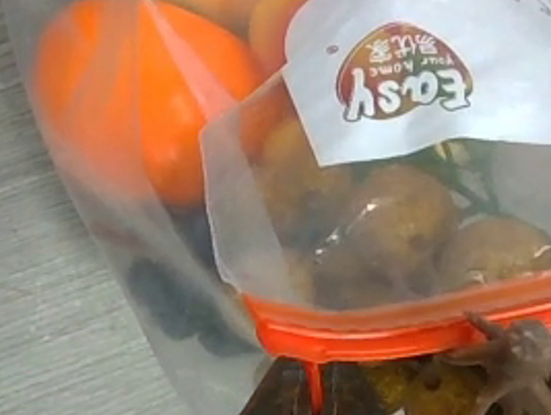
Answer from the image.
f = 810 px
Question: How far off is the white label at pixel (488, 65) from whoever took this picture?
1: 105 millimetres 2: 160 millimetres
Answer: 2

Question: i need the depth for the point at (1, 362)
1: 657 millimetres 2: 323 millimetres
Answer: 2

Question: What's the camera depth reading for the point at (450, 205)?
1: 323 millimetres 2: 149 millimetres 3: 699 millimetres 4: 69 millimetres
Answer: 2

